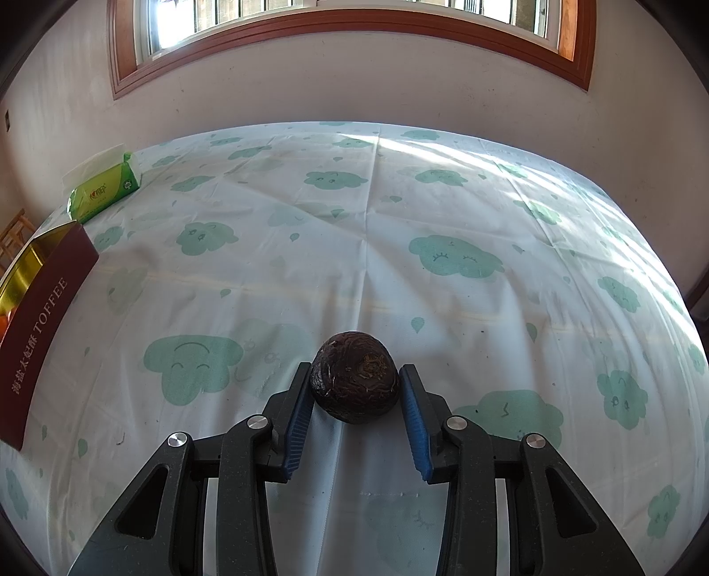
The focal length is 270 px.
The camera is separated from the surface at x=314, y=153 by 31.4 centimetres.
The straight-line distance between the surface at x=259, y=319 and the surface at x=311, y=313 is 3.1 centimetres.
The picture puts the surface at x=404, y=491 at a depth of 9.3 centimetres.
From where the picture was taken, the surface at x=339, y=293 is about 16.1 centimetres away.
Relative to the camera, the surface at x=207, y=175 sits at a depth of 28.8 centimetres.
